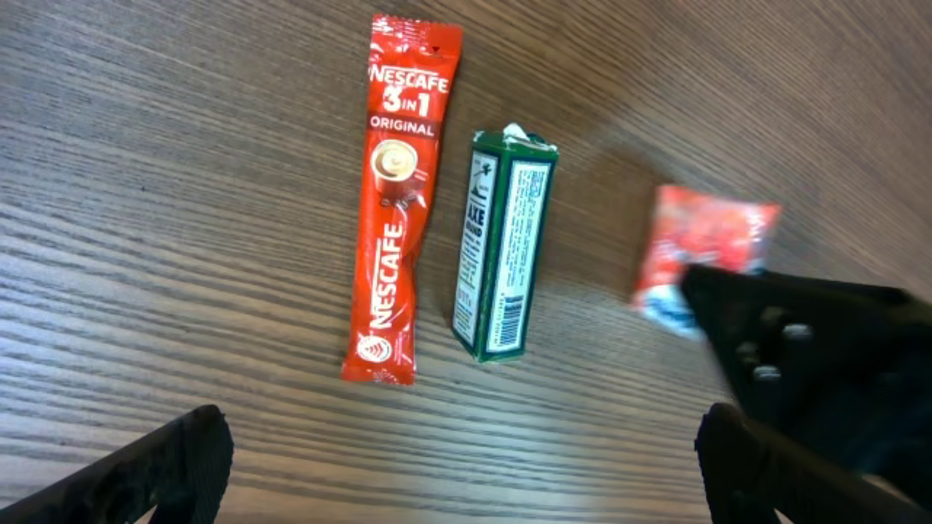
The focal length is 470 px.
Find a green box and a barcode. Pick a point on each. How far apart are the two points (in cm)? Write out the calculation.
Green box: at (513, 162), depth: about 18.2 cm
Barcode: at (513, 304), depth: about 20.6 cm
Difference in the image plane: about 5.7 cm
Depth difference = 20.6 - 18.2 = 2.4 cm
Distance = sqrt(difference in the image plane^2 + depth difference^2) = sqrt(5.7^2 + 2.4^2) = 6.2 cm
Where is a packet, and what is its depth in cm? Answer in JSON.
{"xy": [415, 45], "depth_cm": 18.0}
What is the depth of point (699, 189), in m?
0.268
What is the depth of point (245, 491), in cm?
22.9
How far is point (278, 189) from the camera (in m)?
0.188
